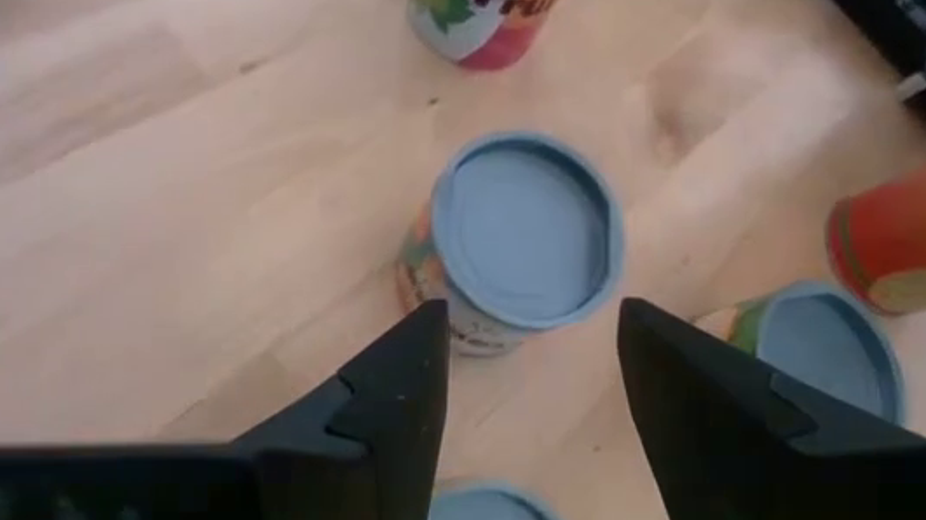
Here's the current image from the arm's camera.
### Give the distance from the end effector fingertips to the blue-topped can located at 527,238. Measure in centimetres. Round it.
7 centimetres.

